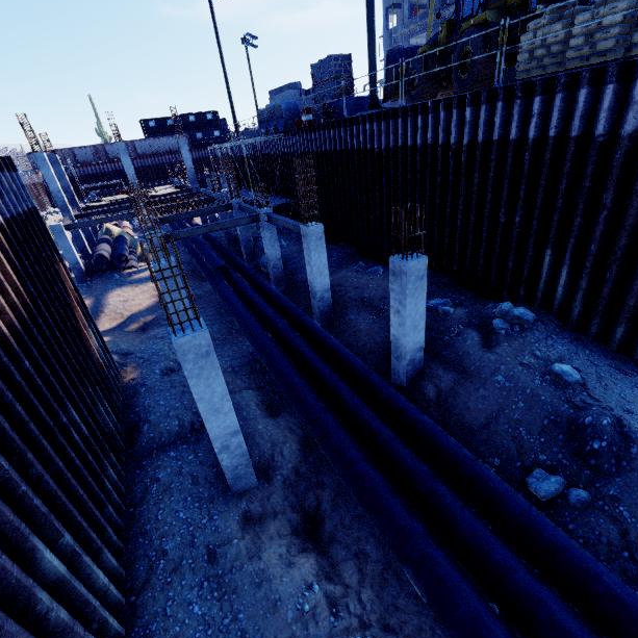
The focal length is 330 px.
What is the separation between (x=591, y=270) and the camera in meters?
8.21

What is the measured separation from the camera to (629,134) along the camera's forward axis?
22.4 ft

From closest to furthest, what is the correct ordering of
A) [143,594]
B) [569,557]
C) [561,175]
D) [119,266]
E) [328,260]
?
1. [569,557]
2. [143,594]
3. [561,175]
4. [328,260]
5. [119,266]

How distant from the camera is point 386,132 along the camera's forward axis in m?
12.9

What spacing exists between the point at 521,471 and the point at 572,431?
4.35 feet

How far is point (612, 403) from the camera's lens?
7032 mm

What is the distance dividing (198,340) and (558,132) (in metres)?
9.38

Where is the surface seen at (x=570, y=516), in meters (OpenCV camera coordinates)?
(4.66, 3.66, 6.19)

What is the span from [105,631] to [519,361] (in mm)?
9639

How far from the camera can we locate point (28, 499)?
4420mm

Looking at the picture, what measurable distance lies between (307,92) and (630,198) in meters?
27.2

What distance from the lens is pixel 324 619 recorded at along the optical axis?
221 inches

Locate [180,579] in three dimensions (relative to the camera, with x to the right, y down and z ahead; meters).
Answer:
(-2.60, 4.88, 6.21)

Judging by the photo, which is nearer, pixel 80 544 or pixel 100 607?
pixel 100 607

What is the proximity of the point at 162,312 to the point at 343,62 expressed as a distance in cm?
1579

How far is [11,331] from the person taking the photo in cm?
565

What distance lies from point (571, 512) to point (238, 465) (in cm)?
657

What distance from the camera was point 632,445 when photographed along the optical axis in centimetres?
638

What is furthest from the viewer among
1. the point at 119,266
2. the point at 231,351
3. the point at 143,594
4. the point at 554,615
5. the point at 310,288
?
the point at 119,266

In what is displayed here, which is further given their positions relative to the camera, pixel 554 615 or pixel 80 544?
pixel 80 544

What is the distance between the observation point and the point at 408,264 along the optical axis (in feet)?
24.3

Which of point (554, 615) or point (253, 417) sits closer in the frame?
point (554, 615)

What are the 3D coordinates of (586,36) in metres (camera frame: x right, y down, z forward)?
(6.10, -6.43, 7.67)
